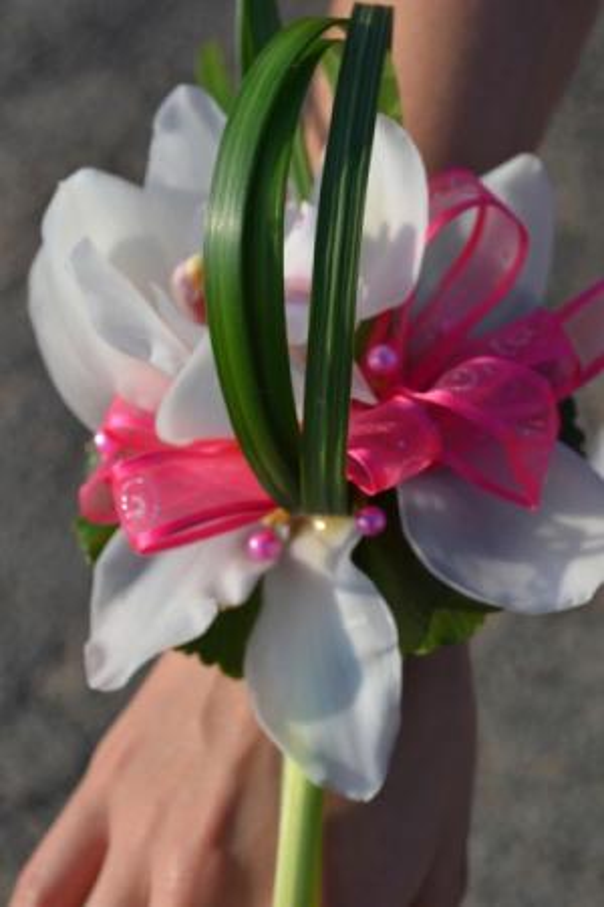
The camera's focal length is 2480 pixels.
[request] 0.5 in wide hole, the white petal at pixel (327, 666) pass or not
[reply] No
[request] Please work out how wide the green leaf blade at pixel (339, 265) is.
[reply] I'd put it at 0.3 in.
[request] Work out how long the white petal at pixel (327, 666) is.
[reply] Somewhere around 2.1 in.
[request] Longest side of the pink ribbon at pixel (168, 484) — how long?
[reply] Roughly 1.5 in.
